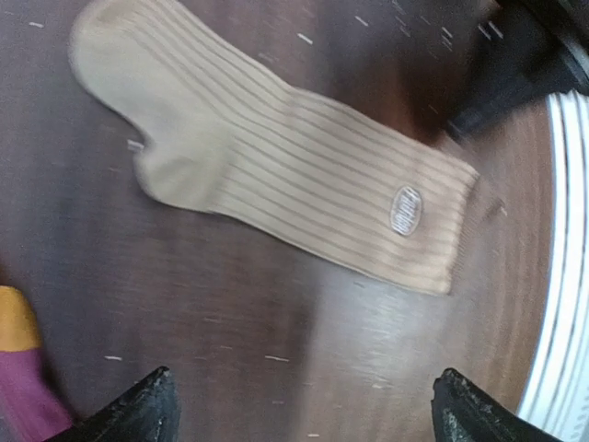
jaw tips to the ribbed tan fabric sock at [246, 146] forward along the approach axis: 98 millimeters.
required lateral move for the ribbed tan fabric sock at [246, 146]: Left.
